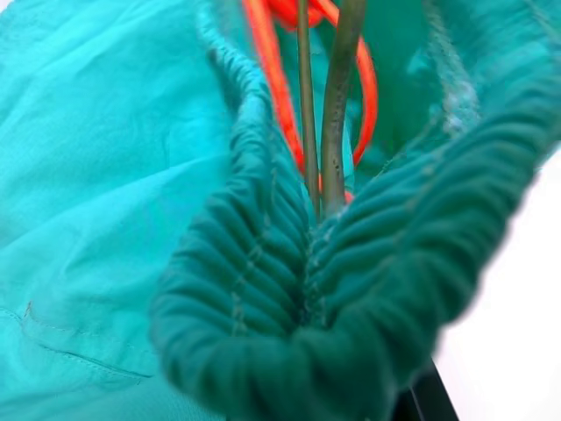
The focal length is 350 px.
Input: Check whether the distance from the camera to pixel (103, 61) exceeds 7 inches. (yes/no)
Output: No
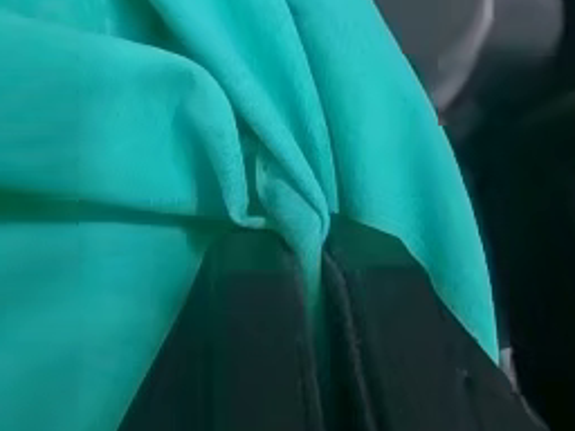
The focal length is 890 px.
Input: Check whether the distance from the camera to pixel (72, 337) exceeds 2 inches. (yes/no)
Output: Yes
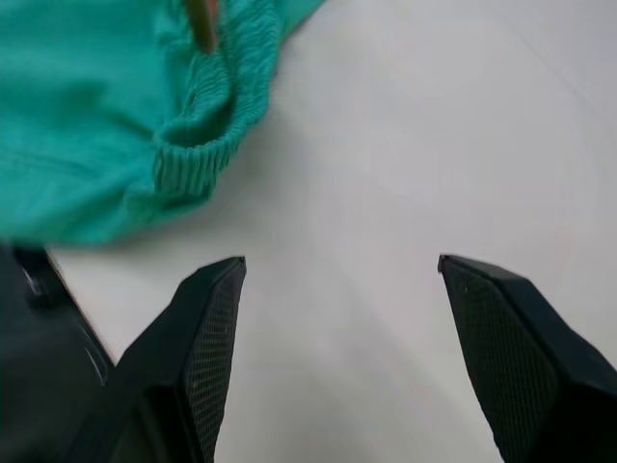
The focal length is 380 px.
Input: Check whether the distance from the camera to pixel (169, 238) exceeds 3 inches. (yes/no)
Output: Yes
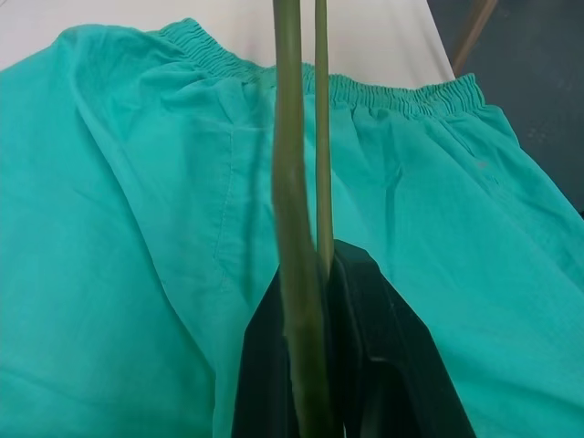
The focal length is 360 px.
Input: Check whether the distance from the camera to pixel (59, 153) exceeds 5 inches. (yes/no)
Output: Yes
